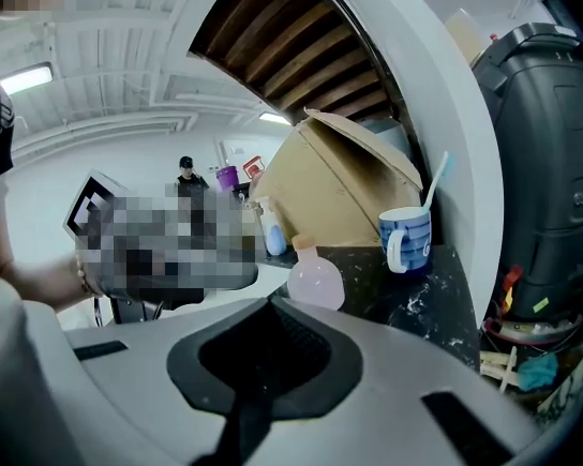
Seen from the camera, the spot at (368, 251) lies at a depth of 34.8cm.
Comparing the spot at (262, 109) and the blue-and-white mug near (404, 240), the more distant object is the spot at (262, 109).
The spot at (203, 98) is at a depth of 157.3cm.
Between the bottle near (316, 283) and the spot at (209, 272), the one that lies farther from the camera is the bottle near (316, 283).
